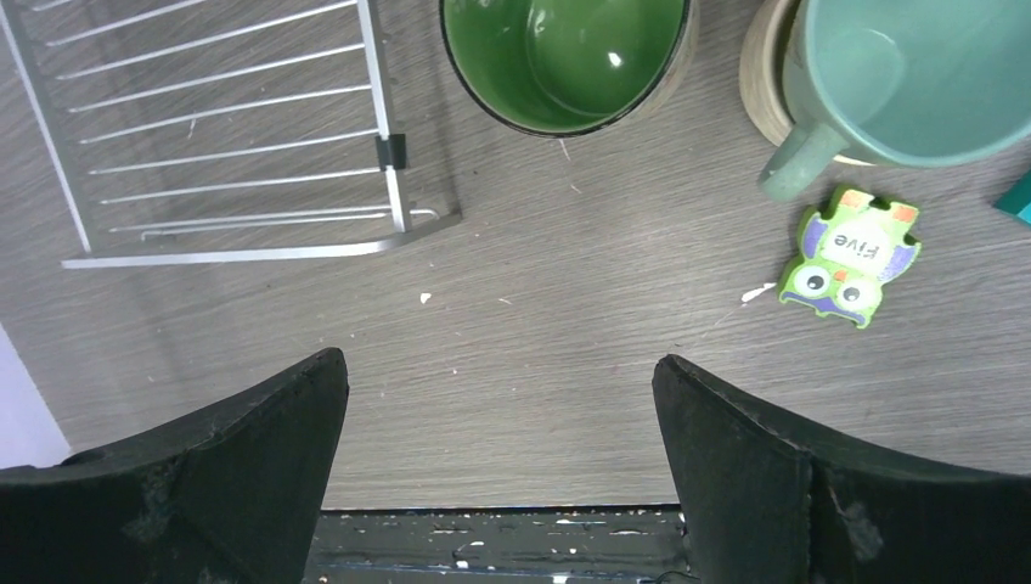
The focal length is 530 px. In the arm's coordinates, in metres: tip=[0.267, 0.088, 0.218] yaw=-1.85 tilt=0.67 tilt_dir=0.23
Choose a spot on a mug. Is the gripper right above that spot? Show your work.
Mug: pixel (907, 72)
Spot straight below the gripper: (621, 235)
Offset right in the picture: about 0.121 m
Offset up in the picture: about 0.086 m
Picture right, in the arm's axes = (cos(yaw), sin(yaw)) = (cos(-1.85), sin(-1.85)) = (-0.276, -0.961)
Picture up, in the arm's axes = (-sin(yaw), cos(yaw)) = (0.961, -0.276)
Move = offset right * picture right + offset up * picture up = 0.121 * (-0.276, -0.961) + 0.086 * (0.961, -0.276) = (0.049, -0.140) m
Target = tip + move = (0.267, 0.088) + (0.049, -0.140) = (0.316, -0.052) m
Length of the move = sqrt(0.049^2 + (-0.140)^2) = 0.148 m
Lined up (within 0.02 m)? 0.148 >= 0.02, so no
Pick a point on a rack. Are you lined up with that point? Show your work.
Rack: pixel (165, 224)
Spot straight below the gripper: (621, 235)
Offset right in the picture: about -0.399 m
Offset up in the picture: about -0.012 m, ignoring height (the point only appears above the landing spot because of the viewpoint)
Picture right, in the arm's axes = (cos(yaw), sin(yaw)) = (cos(-1.85), sin(-1.85)) = (-0.276, -0.961)
Picture up, in the arm's axes = (-sin(yaw), cos(yaw)) = (0.961, -0.276)
Move = offset right * picture right + offset up * picture up = -0.399 * (-0.276, -0.961) + (-0.012) * (0.961, -0.276) = (0.099, 0.387) m
Target = tip + move = (0.267, 0.088) + (0.099, 0.387) = (0.366, 0.475) m
Length of the move = sqrt(0.099^2 + 0.387^2) = 0.399 m
Lined up (within 0.02 m)? 0.399 >= 0.02, so no
